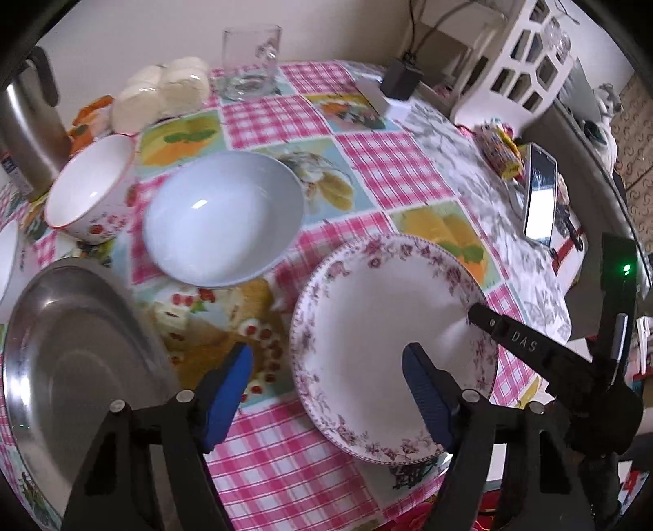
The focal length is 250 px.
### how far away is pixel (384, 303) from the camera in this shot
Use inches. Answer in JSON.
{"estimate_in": 8}

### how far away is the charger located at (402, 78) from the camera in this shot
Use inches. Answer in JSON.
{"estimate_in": 10}

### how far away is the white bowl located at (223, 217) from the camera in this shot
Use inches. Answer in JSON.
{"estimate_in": 7}

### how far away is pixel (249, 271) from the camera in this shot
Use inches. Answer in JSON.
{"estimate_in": 7}

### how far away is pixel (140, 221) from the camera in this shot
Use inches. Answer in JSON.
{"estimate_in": 8}

